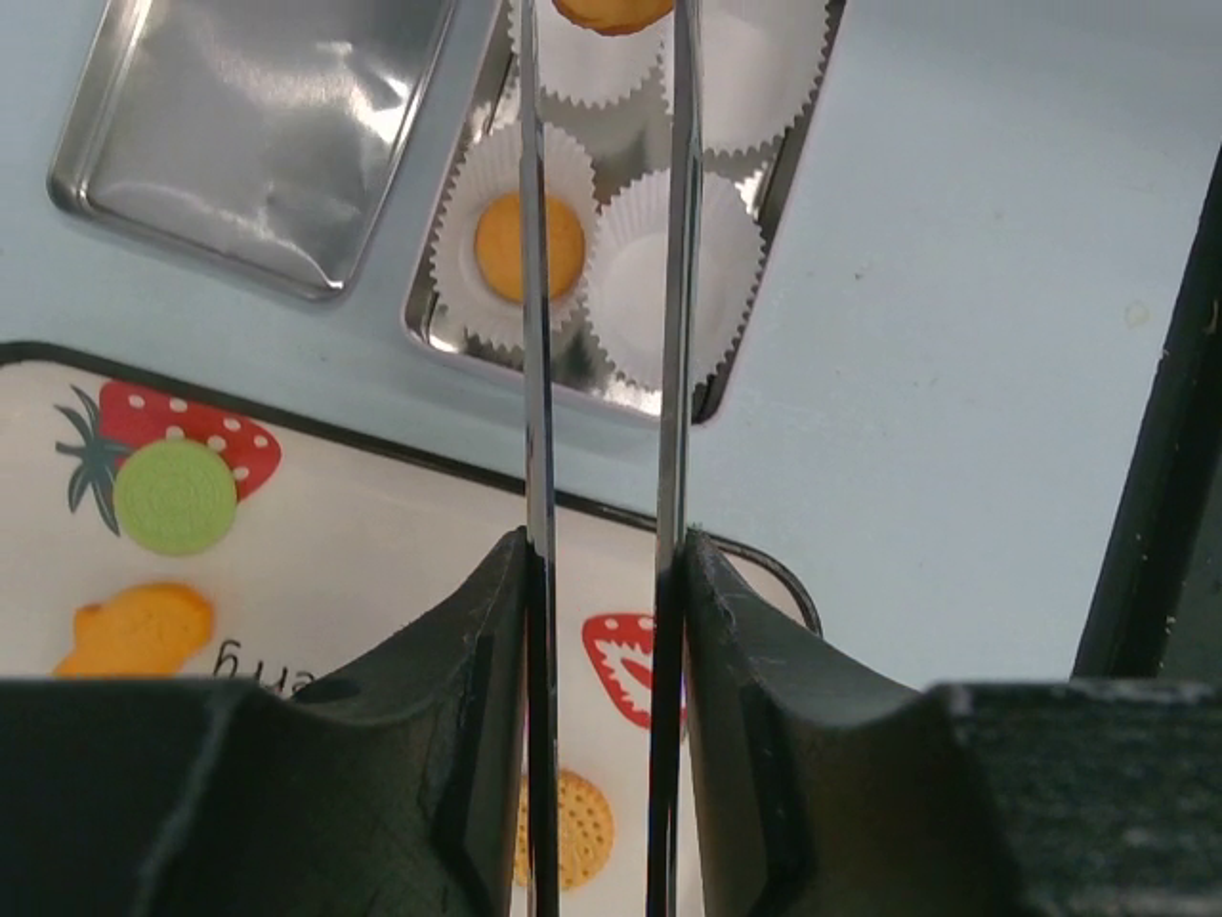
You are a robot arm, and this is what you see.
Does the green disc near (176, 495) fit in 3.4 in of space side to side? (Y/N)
Y.
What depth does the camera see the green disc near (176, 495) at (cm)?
28.2 cm.
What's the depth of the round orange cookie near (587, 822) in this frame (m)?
0.291 m.
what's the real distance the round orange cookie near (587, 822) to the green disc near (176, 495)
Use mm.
202 mm.
